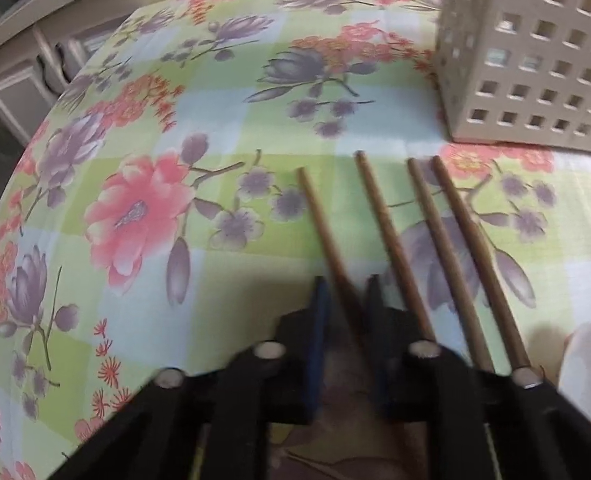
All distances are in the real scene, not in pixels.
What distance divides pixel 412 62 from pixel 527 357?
0.193 metres

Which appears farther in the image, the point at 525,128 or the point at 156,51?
the point at 156,51

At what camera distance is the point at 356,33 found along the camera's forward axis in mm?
216

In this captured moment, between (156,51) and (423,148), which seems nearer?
(423,148)

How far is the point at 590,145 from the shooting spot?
0.421 feet

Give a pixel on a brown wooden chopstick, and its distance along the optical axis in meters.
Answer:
(322, 229), 0.147 meters

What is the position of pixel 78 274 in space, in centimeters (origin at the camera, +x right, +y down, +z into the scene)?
(-12.4, 2.2, 15.9)

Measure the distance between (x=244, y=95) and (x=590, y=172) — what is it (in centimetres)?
22.2

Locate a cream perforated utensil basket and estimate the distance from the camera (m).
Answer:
[559,35], 0.081 m

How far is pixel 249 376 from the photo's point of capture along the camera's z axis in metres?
0.068

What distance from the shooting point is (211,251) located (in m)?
0.151

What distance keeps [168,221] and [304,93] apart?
110 millimetres

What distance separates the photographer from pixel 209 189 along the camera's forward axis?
0.549 feet

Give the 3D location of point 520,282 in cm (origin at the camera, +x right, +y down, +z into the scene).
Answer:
(9.6, 2.1, 12.0)

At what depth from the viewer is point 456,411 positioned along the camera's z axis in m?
0.054

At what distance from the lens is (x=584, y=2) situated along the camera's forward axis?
0.211 feet

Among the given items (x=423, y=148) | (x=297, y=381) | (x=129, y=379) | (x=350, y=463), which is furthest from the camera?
(x=423, y=148)

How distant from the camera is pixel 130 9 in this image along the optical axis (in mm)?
338

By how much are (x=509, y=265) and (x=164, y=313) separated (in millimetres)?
156
